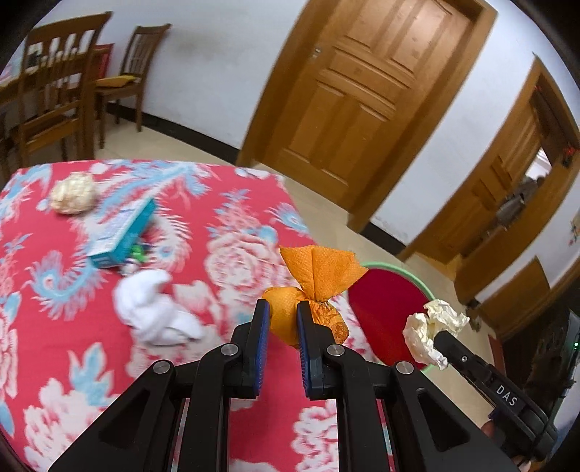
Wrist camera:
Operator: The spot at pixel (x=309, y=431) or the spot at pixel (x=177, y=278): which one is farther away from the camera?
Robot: I think the spot at pixel (x=177, y=278).
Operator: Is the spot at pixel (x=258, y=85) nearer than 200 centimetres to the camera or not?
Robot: Yep
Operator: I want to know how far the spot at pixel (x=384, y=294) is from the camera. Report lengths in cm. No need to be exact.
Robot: Its depth is about 46 centimetres.
